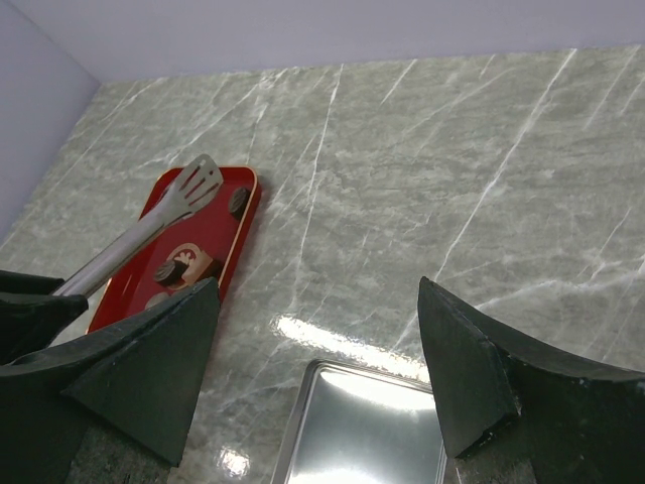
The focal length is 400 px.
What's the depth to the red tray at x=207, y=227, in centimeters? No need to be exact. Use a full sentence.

The estimated depth of the red tray at x=207, y=227 from the camera is 46 cm.

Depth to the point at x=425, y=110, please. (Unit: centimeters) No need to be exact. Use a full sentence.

The distance from the camera to the point at x=425, y=110 is 39 cm.

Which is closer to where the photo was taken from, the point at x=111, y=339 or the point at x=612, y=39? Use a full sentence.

Of the point at x=111, y=339 and the point at x=612, y=39, the one in front from the camera's view is the point at x=111, y=339.

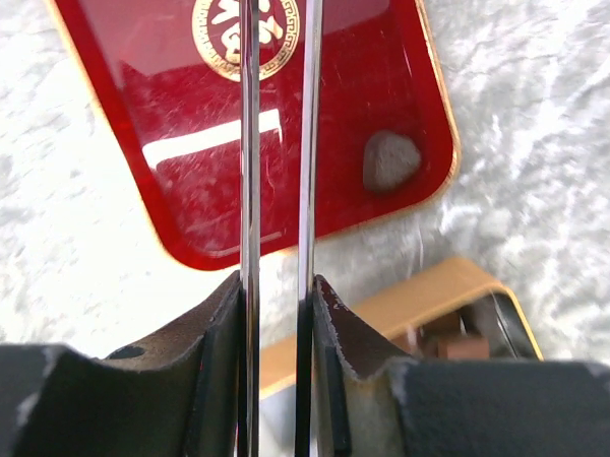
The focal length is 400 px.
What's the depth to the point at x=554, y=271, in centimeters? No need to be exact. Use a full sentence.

The estimated depth of the point at x=554, y=271 from the camera is 24 cm.

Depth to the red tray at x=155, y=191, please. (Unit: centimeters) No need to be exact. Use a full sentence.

The distance from the camera to the red tray at x=155, y=191 is 22 cm.

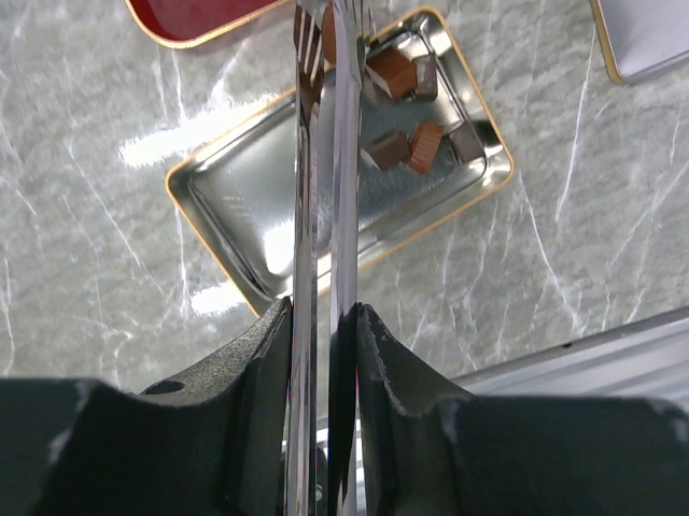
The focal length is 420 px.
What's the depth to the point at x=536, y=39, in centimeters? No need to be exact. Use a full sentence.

The estimated depth of the point at x=536, y=39 from the camera is 29 cm.

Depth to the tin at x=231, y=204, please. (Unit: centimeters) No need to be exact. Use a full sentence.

The distance from the camera to the tin at x=231, y=204 is 30 cm.

